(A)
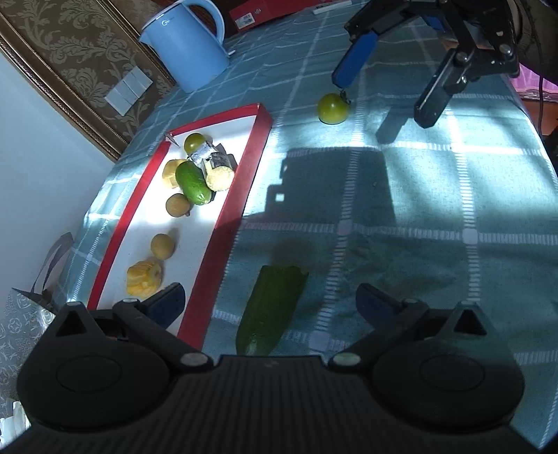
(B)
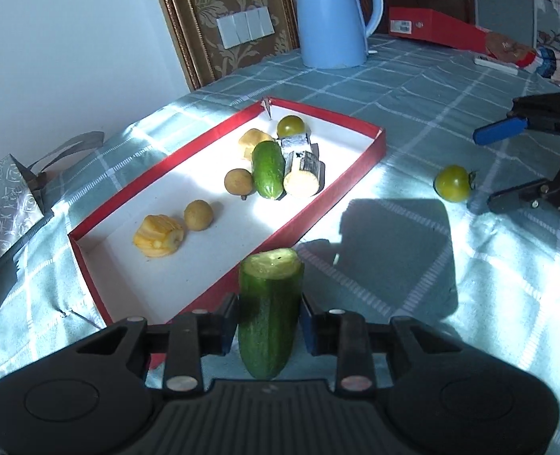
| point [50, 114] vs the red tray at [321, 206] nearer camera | The red tray at [321, 206] |
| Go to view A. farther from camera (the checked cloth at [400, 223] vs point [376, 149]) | Point [376, 149] |
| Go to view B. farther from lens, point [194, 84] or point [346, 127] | Point [194, 84] |
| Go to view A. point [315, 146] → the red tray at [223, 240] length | 13.5 centimetres |
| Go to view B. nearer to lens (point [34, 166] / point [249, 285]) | Point [249, 285] |
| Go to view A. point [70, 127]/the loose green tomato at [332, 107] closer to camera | The loose green tomato at [332, 107] |
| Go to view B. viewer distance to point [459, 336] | 16.3 centimetres |
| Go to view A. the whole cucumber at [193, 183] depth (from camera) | 27.8 centimetres |
